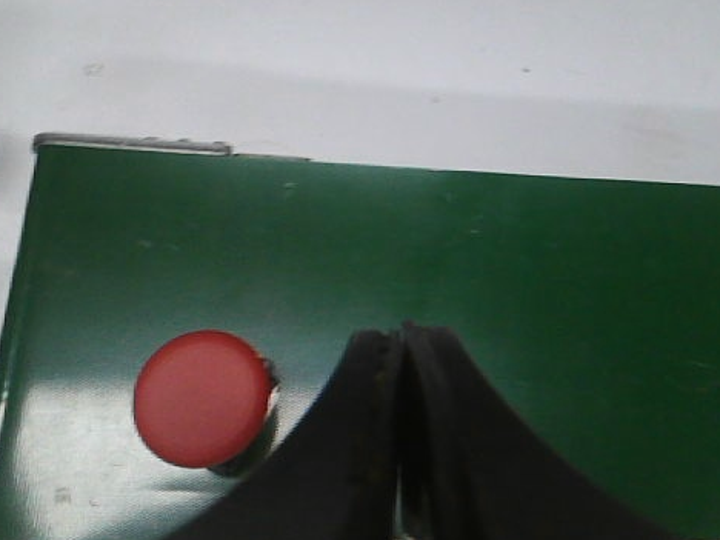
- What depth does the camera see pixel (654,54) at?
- Close to 41.9 cm.
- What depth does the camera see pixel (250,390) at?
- Close to 22.9 cm.
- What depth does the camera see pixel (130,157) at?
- Close to 30.8 cm.
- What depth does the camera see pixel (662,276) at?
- Close to 31.7 cm.
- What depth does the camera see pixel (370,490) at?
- Close to 7.6 cm.
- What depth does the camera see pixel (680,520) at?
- Close to 29.6 cm.
